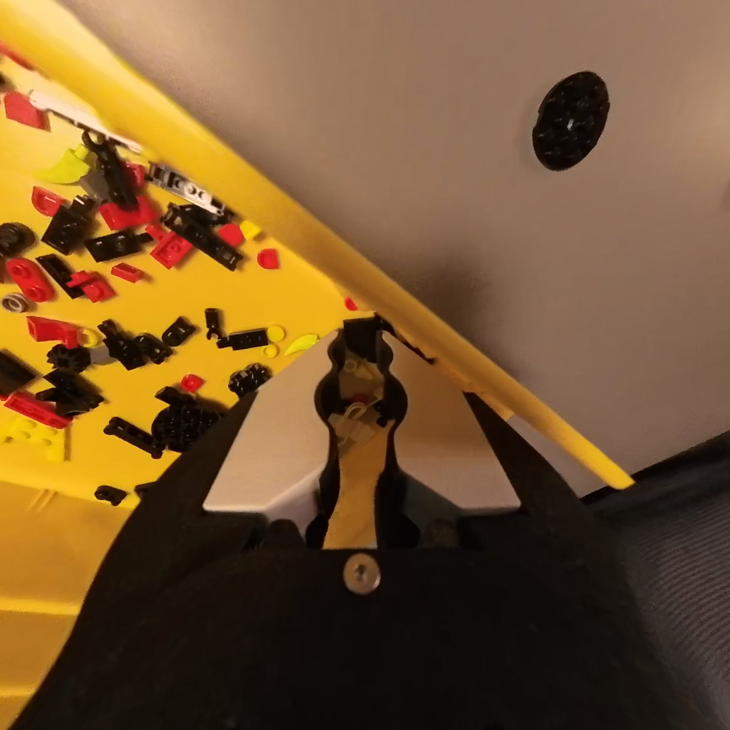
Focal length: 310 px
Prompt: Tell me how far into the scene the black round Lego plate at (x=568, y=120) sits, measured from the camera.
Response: Approximately 13 cm.

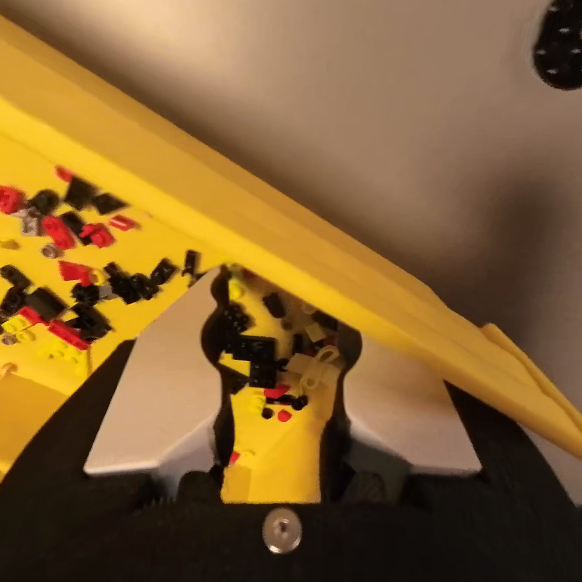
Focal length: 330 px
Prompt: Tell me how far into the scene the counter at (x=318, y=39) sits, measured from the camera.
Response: Approximately 12 cm.

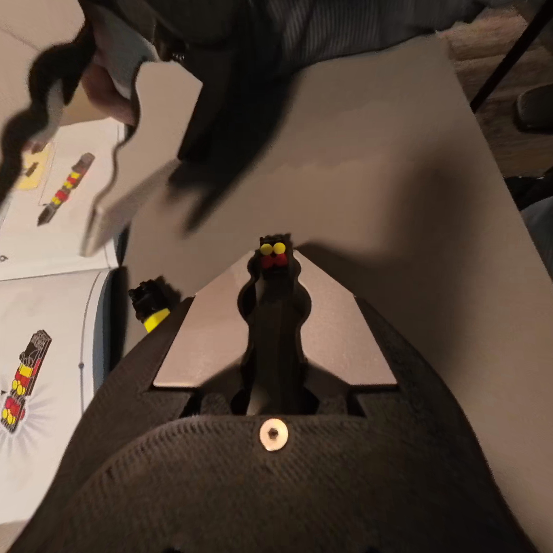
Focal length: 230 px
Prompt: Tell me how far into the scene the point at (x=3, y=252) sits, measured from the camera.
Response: Approximately 16 cm.

